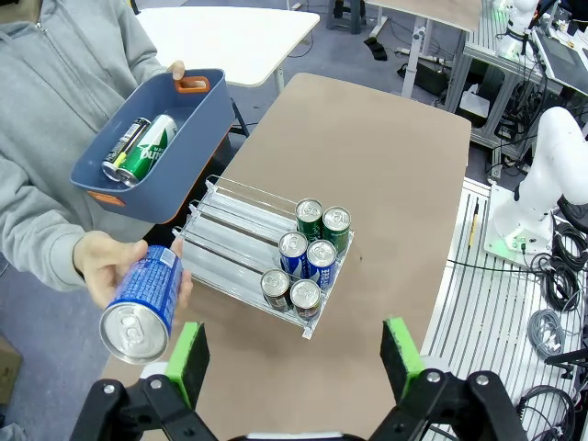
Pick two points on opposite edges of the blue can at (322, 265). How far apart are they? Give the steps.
Real span ~ 4.6 cm
Edges: (308, 265), (334, 265)
Span in pixels = 334 - 308 = 26 px
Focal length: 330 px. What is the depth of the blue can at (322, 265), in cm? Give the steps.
Depth = focal length * real span / span in pixels = 330 * 4.6 / 26 = 58.4 cm
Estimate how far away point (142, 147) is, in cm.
50.5
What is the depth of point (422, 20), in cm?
140.1
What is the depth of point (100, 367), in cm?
141.0
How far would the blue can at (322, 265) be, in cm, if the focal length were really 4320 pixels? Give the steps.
Depth = focal length * real span / span in pixels = 4320 * 4.6 / 26 = 764.3 cm
